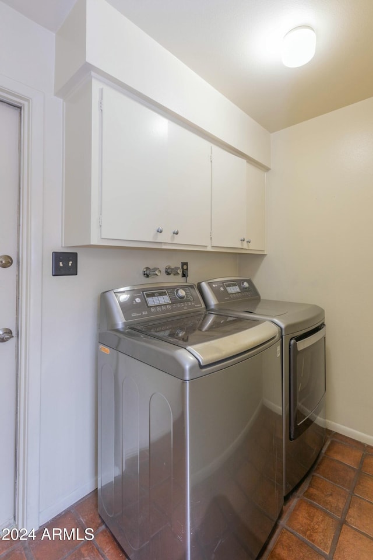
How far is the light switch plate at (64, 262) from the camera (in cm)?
135.4
